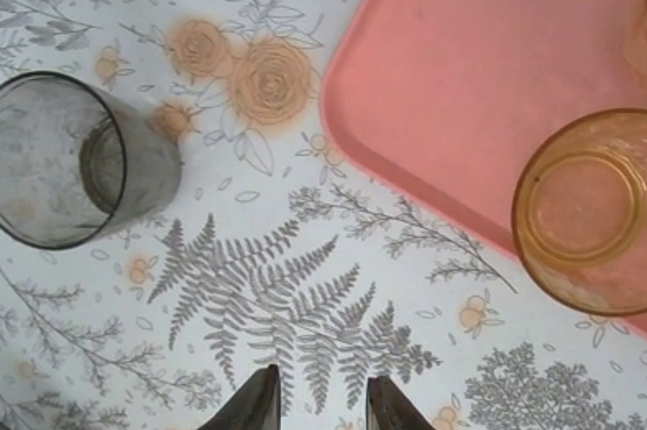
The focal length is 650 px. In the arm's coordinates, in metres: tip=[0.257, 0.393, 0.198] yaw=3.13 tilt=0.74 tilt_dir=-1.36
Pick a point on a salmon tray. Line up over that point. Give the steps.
Salmon tray: at (458, 61)
Spot straight below the gripper: (400, 288)
Gap right in the image ≈ 0.026 m
Gap up in the image ≈ 0.108 m
Image right, in the arm's axes = (cos(yaw), sin(yaw)) = (cos(3.13), sin(3.13)) = (-1.000, 0.012)
Image up, in the arm's axes = (-sin(yaw), cos(yaw)) = (-0.012, -1.000)
Move = gap right * image right + gap up * image up = 0.026 * (-1.000, 0.012) + 0.108 * (-0.012, -1.000) = (-0.027, -0.108) m
Target = tip + move = (0.257, 0.393) + (-0.027, -0.108) = (0.230, 0.285) m
Distance to move = sqrt((-0.027)^2 + (-0.108)^2) = 0.111 m
Lined up before the move (within 0.02 m)? 0.111 >= 0.02, so no
